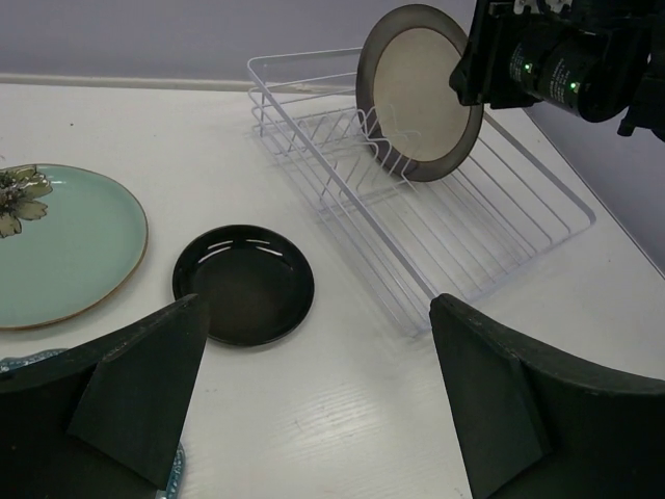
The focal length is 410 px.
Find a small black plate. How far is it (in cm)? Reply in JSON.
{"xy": [253, 276], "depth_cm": 45.6}
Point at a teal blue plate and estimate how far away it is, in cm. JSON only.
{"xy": [73, 226], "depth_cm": 42.7}
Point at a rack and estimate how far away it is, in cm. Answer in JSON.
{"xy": [453, 234], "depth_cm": 59.2}
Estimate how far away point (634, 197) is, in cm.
76.3
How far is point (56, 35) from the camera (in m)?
0.527
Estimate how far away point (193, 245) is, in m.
0.445
